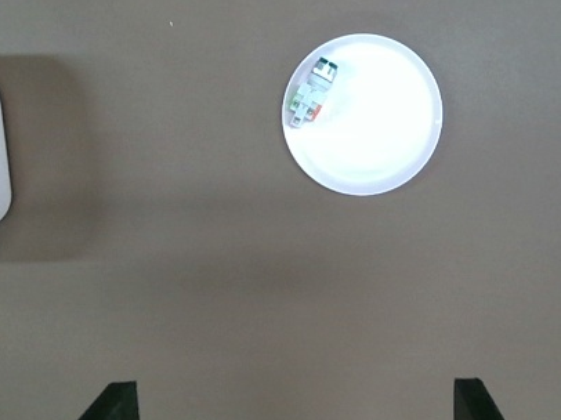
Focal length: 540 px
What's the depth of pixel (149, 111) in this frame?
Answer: about 66.3 cm
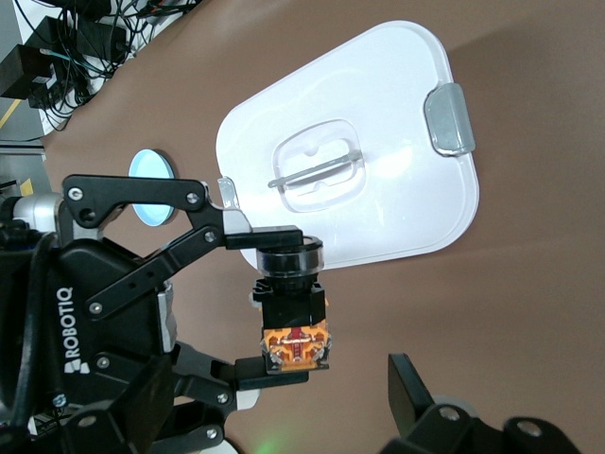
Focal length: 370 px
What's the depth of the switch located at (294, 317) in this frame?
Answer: about 20.4 cm
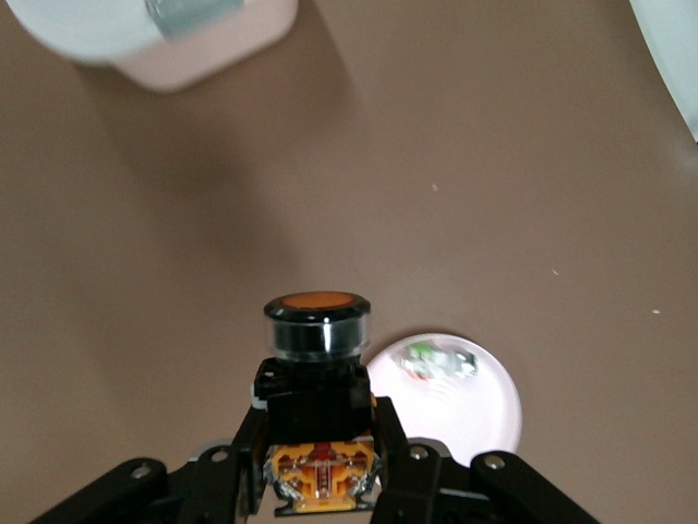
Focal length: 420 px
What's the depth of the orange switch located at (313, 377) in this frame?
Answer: about 13.0 cm
